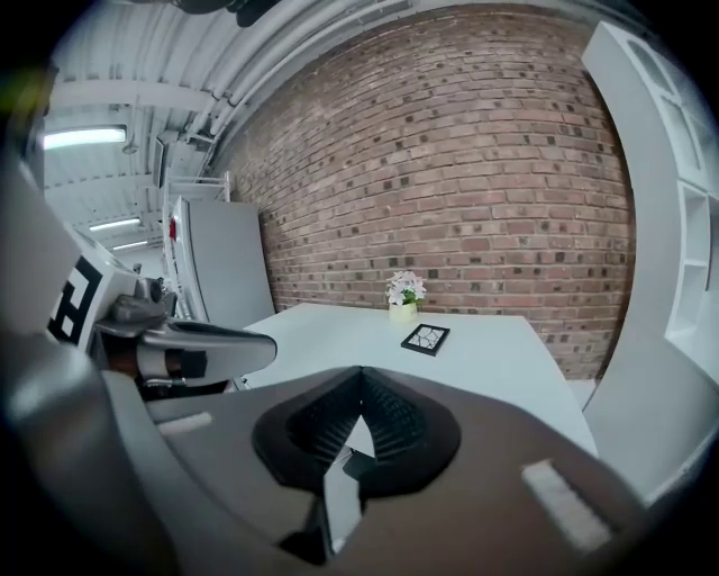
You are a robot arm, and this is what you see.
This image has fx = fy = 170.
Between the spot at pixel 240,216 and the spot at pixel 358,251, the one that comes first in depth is the spot at pixel 358,251.
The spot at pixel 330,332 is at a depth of 65 centimeters.
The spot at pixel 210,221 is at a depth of 78 centimeters.
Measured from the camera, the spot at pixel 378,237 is 76 centimeters away.
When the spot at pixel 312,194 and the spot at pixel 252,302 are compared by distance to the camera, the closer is the spot at pixel 312,194.
